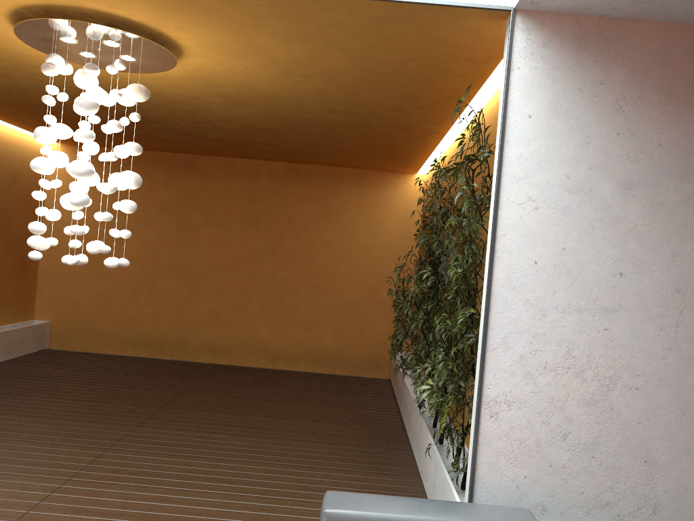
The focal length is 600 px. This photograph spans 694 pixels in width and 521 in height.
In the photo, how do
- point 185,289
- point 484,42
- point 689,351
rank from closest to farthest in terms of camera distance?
point 689,351, point 484,42, point 185,289

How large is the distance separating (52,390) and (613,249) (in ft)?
19.1

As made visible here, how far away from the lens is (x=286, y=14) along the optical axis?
10.9 feet

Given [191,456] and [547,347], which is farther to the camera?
[191,456]

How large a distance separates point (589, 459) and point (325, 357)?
5938 millimetres

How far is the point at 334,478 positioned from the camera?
4.57m

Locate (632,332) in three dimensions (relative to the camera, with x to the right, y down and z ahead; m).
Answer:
(1.43, 0.36, 3.01)

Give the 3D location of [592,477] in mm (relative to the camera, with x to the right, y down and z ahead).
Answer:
(1231, 1088, 3011)

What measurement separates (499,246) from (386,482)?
2406 mm

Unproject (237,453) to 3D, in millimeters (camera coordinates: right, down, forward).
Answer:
(-902, 1588, 4951)

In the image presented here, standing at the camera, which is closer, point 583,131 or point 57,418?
point 583,131

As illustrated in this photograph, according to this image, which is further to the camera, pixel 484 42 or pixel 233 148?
pixel 233 148

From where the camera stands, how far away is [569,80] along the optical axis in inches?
118

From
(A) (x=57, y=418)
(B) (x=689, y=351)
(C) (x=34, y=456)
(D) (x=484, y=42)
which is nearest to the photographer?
(B) (x=689, y=351)

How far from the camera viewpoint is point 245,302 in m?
8.75

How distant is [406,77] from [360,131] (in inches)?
77.1

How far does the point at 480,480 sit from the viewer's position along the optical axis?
9.89ft

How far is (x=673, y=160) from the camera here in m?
3.00

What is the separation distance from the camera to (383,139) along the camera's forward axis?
648 centimetres

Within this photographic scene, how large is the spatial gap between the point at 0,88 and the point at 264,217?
12.6ft

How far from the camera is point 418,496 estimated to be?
437 cm

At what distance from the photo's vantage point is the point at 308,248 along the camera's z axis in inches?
344

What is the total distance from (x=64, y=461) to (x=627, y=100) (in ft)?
14.5
